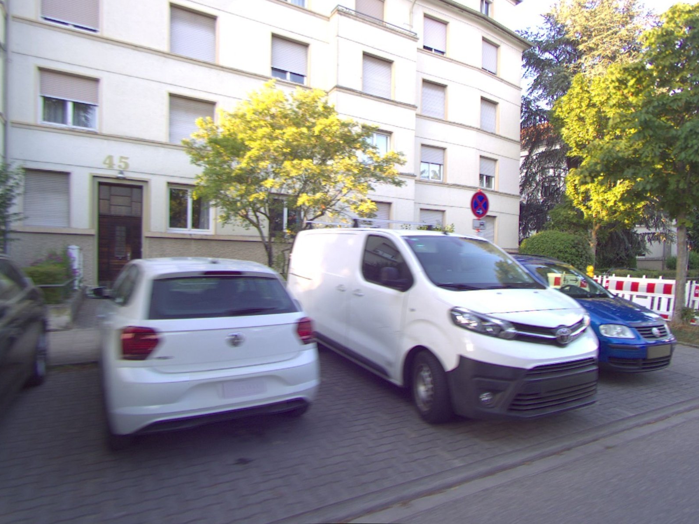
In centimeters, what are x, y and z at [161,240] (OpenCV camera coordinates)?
(-649, -71, 1498)

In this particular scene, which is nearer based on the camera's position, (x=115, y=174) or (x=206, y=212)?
(x=115, y=174)

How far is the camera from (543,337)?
12.4 feet

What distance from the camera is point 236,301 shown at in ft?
12.0

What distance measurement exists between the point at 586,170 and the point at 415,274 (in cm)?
801

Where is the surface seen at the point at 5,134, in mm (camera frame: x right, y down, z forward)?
(-10077, -3589, 12808)

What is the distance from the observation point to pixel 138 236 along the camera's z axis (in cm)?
1483

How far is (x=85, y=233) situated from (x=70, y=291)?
14.3 ft

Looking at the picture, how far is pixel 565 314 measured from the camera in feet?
13.2

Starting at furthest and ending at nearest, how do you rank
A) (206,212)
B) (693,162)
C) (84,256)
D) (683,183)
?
(206,212) > (84,256) > (683,183) > (693,162)

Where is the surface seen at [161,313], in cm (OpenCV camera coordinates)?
(-143, 38, 329)

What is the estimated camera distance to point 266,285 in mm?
4106

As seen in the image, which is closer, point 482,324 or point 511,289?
point 482,324

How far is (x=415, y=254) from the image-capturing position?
4.47 m

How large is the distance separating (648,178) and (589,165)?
1513 millimetres

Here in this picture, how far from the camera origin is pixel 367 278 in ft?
16.8

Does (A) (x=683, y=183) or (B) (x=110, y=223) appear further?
(B) (x=110, y=223)

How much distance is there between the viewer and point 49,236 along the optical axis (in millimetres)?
13423

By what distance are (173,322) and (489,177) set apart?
902 inches

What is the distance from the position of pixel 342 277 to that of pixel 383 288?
0.97m

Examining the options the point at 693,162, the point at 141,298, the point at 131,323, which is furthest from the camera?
the point at 693,162

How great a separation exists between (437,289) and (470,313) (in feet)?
1.32

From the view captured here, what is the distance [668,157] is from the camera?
9.09m
